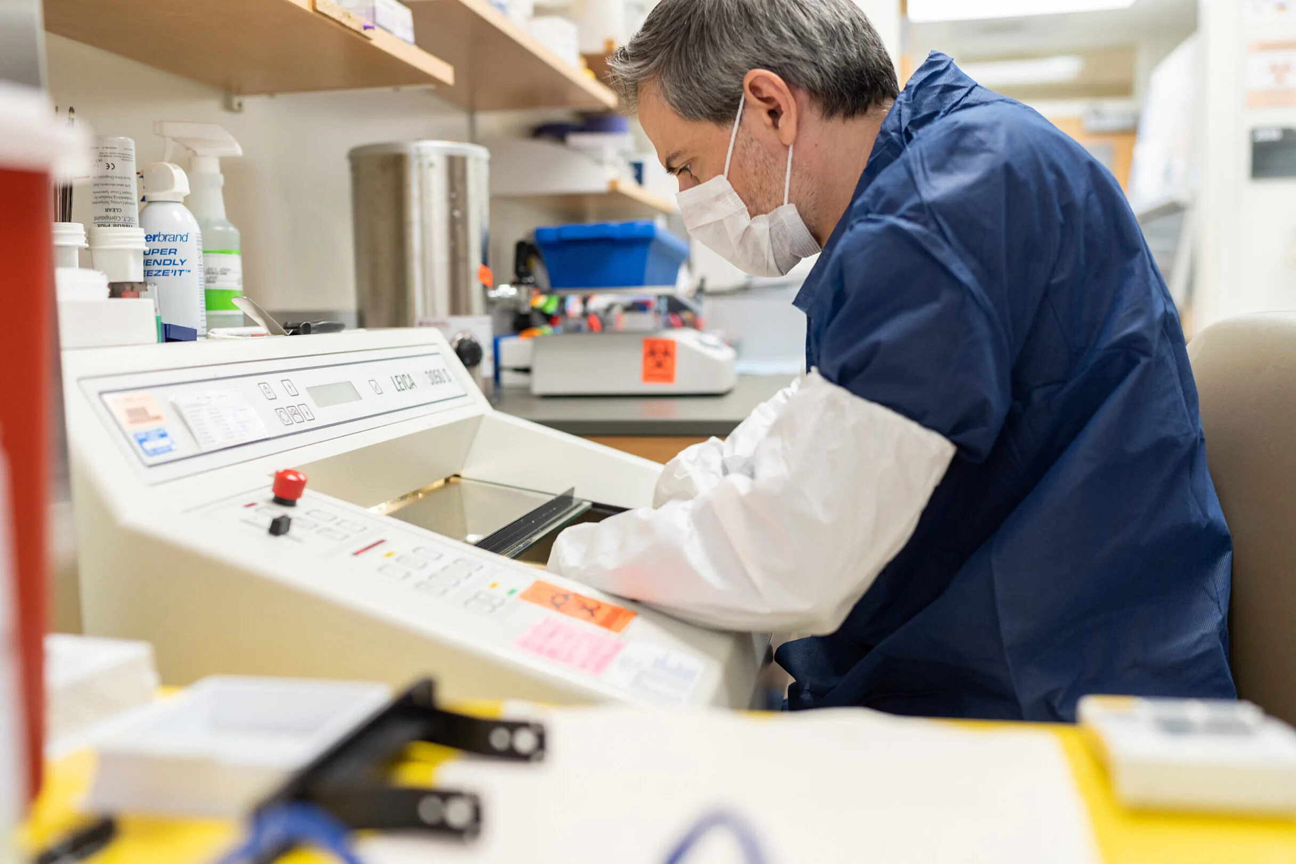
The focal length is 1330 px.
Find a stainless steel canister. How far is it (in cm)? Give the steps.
Pixel: (420, 231)
Edges: (412, 325), (425, 142)
Size in the image = √((425 − 412)² + (325 − 142)²) = 183 px
Physical size ≈ 29.7 cm
Depth = focal length × physical size / size in the image = 1330 × 29.7 / 183 = 215.9 cm
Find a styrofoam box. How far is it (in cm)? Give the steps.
Pixel: (227, 744)
Edges: (90, 793), (388, 689)
Size in the image = √((388 − 90)² + (793 − 689)²) = 316 px
Physical size ≈ 19.0 cm
Depth = focal length × physical size / size in the image = 1330 × 19.0 / 316 = 80.0 cm
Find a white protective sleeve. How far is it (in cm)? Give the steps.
Pixel: (774, 524)
Edges: (552, 570), (953, 446)
Size in the image = √((953 − 552)² + (570 − 446)²) = 420 px
Physical size ≈ 34.5 cm
Depth = focal length × physical size / size in the image = 1330 × 34.5 / 420 = 109.2 cm
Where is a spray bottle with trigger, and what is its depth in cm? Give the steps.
Pixel: (210, 212)
Edges: (195, 124), (231, 324)
Size in the image = √((231 − 195)² + (324 − 124)²) = 203 px
Physical size ≈ 23.5 cm
Depth = focal length × physical size / size in the image = 1330 × 23.5 / 203 = 154.0 cm
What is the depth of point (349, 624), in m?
0.989
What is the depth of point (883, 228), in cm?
110.8
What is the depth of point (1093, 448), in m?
1.183
